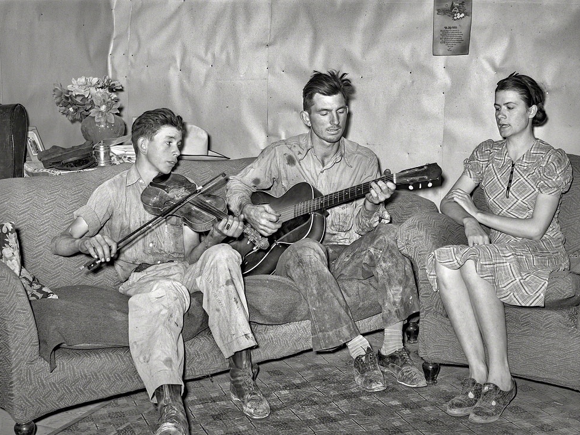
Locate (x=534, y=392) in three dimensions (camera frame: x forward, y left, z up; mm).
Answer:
(2591, -993, -711)

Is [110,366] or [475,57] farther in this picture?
[475,57]

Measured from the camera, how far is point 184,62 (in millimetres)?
4091

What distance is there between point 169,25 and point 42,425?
2.64 meters

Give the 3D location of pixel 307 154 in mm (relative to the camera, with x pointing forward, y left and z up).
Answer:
(3023, -84, 298)

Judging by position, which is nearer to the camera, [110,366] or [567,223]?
[110,366]

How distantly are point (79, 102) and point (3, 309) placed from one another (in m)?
1.71

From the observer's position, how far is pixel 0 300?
210cm

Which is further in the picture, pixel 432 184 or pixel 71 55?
pixel 71 55

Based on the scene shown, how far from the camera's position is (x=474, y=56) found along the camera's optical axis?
3427mm

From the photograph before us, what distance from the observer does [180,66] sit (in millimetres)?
4103

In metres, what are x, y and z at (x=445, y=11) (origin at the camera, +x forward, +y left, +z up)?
(3.43, -0.83, 1.10)

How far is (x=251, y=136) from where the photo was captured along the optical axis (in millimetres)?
4004

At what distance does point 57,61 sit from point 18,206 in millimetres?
1733

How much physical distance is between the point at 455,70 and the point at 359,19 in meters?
0.62

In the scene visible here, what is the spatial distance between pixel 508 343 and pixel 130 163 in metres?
1.81

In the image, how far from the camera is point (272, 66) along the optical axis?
388 centimetres

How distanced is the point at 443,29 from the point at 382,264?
59.3 inches

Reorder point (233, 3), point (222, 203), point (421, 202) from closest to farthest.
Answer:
1. point (222, 203)
2. point (421, 202)
3. point (233, 3)

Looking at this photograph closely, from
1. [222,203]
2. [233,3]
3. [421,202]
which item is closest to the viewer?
[222,203]

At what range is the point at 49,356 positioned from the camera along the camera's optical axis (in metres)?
2.18

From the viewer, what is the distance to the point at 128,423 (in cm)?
231

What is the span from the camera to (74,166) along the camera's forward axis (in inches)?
131
